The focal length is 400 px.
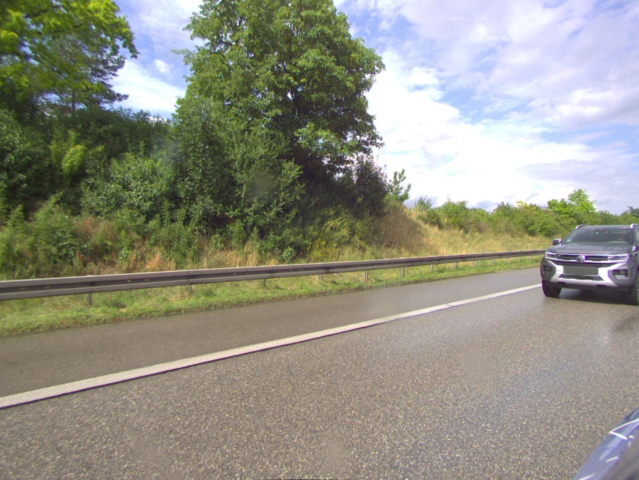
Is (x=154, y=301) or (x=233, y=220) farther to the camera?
(x=233, y=220)

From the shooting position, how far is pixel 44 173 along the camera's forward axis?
420 inches

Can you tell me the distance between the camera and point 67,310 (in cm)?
670

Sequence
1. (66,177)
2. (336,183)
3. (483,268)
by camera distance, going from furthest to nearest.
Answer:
(336,183) → (483,268) → (66,177)

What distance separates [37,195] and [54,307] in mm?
5241

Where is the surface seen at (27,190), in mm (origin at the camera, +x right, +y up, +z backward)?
(-7768, 1272, -10239)

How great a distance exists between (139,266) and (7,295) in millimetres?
4501

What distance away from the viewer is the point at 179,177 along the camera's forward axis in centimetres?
1313

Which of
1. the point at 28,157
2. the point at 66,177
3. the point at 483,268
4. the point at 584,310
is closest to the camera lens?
the point at 584,310

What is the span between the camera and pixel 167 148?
12836 millimetres

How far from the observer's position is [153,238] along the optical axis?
37.7 ft

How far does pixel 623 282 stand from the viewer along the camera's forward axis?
886cm

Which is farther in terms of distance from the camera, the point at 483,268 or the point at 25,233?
the point at 483,268

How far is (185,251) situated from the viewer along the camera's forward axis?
38.5ft

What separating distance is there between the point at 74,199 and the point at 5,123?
2.43 m

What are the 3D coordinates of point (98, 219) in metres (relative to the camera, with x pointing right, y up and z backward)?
(-6.22, 0.54, -10.89)

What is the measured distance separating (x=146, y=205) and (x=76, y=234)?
235 cm

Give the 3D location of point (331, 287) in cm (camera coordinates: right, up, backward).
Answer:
(32, -123, -1089)

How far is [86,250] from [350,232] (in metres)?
11.2

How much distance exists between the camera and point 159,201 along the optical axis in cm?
1227

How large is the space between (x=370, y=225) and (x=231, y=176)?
8.45 metres

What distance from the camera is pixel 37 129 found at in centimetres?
1161

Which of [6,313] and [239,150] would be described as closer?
[6,313]
